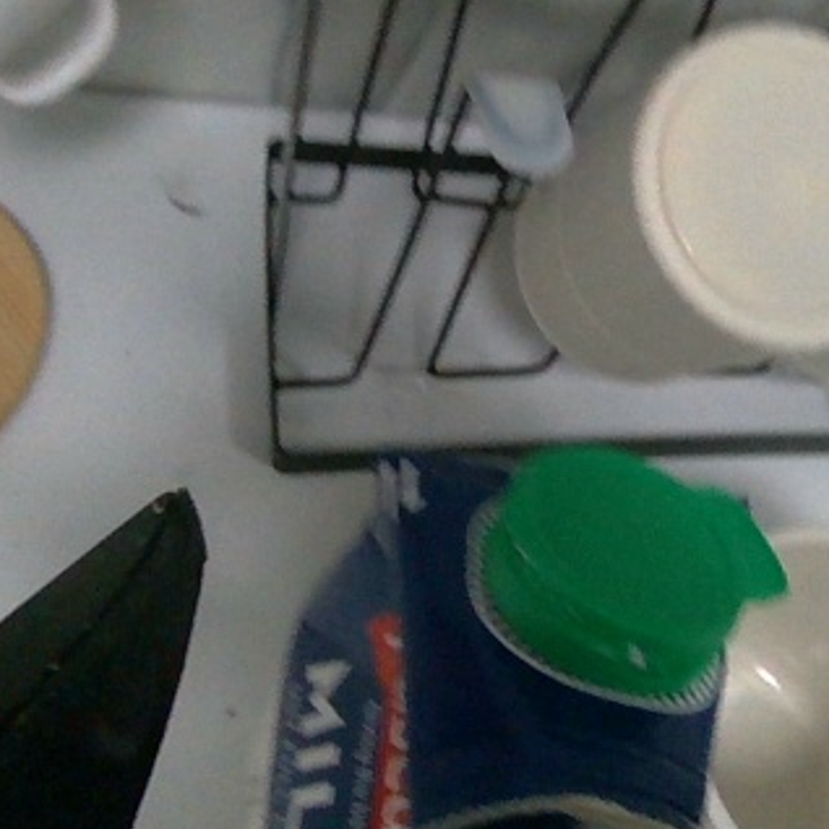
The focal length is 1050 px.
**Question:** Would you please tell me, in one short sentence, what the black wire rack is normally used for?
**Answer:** It is normally used to hold or organise items such as dishes.

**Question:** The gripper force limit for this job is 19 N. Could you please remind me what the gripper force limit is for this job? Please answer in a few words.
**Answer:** It is 19 N.

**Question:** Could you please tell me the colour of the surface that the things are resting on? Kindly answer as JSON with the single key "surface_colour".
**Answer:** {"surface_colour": "white"}

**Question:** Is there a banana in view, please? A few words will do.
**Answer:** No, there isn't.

**Question:** How wide does the hand have to open to take the glossy green cap located at column 624, row 574 in cm? Answer in a sentence.
**Answer:** The real-world width of the glossy green cap located at column 624, row 574 is close to 3.0 cm.

